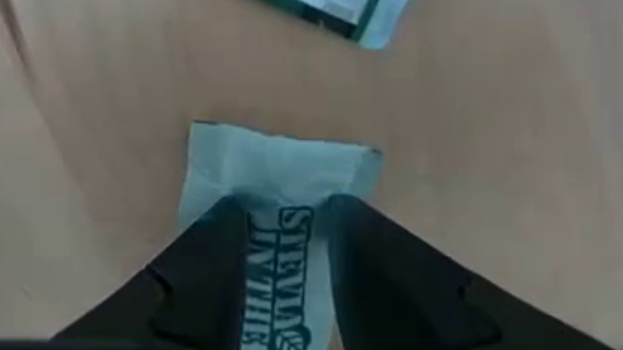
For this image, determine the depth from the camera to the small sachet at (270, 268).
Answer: roughly 110 mm
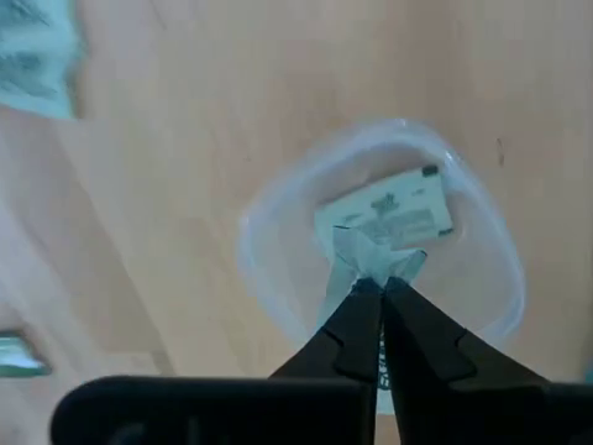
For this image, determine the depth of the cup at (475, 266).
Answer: roughly 175 mm
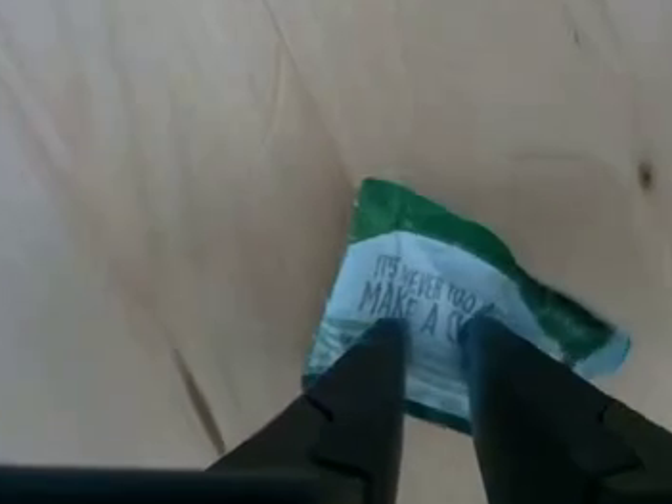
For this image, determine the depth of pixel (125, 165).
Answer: roughly 97 mm
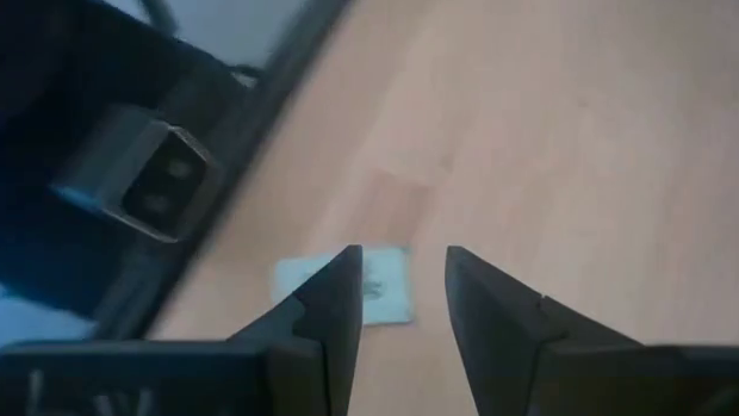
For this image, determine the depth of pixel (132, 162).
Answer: roughly 150 mm
